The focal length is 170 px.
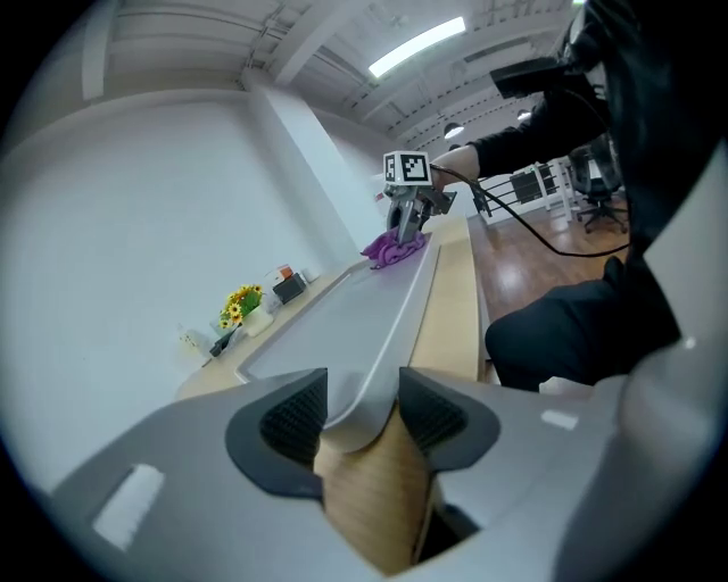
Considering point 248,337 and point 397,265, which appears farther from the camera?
point 248,337

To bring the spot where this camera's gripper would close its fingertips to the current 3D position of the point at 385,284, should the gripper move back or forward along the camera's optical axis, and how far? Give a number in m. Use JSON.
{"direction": "forward", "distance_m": 0.180}

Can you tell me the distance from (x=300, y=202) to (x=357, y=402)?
1466 mm

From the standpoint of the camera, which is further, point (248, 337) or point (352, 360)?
point (248, 337)

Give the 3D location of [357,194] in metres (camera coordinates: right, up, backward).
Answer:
(-0.055, 0.827, -1.412)

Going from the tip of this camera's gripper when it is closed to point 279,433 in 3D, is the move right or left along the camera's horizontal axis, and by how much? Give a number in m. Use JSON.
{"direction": "left", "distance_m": 0.045}

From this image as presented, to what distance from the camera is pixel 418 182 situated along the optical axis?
269mm

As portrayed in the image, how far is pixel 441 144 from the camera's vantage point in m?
3.494

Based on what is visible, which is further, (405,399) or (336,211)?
(336,211)

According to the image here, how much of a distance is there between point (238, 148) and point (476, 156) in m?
1.508

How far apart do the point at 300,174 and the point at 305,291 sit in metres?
0.965

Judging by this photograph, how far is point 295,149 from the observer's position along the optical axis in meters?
1.024

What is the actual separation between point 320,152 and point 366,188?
597mm

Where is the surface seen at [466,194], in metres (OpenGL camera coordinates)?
(2.230, 2.014, -3.114)

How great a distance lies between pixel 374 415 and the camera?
4.01 inches

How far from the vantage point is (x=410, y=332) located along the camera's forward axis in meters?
0.145

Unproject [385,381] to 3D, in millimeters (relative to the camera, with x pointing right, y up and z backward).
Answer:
(15, -68, -115)

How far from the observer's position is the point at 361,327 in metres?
0.199

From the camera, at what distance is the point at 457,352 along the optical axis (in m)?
0.110

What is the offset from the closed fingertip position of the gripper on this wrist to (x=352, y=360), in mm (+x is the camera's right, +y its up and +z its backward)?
(-19, -15, -42)

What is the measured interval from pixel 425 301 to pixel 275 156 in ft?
5.467

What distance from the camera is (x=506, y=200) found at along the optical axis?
2.576 meters

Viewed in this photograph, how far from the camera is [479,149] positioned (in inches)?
10.11

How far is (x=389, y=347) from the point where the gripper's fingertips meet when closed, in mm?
22

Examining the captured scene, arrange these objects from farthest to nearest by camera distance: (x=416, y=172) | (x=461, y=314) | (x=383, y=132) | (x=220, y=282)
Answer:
(x=383, y=132) > (x=220, y=282) > (x=416, y=172) > (x=461, y=314)

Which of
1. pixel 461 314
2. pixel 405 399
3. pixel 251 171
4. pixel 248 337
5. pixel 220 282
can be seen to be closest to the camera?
pixel 405 399

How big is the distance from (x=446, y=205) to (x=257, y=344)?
0.573 m
